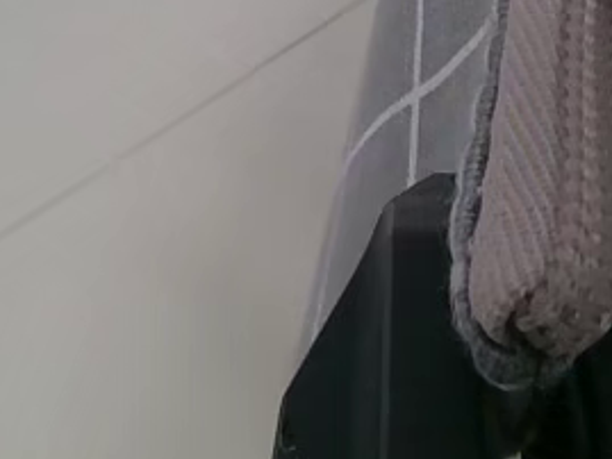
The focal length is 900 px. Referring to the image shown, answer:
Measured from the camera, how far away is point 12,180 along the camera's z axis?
11.23 inches

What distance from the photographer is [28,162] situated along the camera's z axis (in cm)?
28.8

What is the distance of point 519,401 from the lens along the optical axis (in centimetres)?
6.5

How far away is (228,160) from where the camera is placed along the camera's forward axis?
239mm

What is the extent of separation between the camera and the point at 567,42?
0.066 metres

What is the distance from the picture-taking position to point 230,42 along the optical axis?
0.280 m

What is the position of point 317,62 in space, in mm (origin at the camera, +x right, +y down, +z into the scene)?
(3, -47, 251)

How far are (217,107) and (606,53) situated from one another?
200 millimetres

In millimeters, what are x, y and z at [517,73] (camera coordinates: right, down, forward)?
(16, -12, 67)

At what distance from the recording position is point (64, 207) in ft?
0.854

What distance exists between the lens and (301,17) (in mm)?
271

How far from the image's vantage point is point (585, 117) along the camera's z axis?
0.209 feet

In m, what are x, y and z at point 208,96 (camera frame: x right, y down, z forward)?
(-0.028, -0.039, 0.266)

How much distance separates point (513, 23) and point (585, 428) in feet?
0.101
